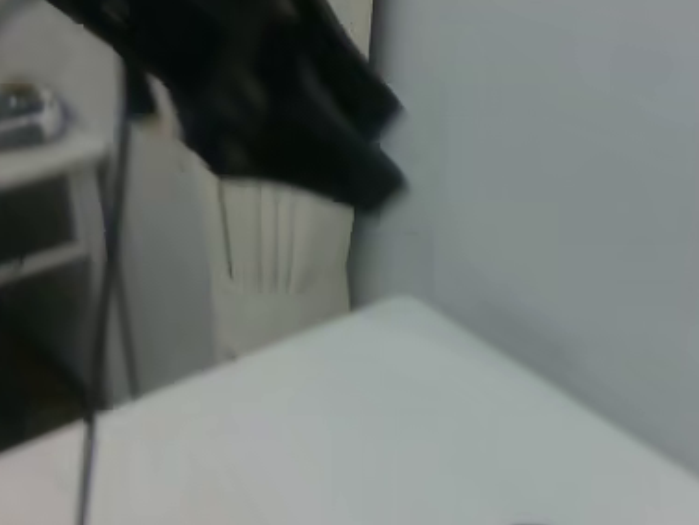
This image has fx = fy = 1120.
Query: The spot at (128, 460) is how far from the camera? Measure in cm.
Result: It's about 106.0 centimetres away.
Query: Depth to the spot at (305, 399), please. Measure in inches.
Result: I'd estimate 44.5 inches.
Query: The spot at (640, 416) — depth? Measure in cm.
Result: Estimated at 113.6 centimetres.
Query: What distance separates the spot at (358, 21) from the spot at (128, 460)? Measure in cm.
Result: That's roughly 50.1 centimetres.
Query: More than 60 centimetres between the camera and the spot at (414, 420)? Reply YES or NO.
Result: YES
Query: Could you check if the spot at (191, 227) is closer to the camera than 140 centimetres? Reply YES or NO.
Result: NO
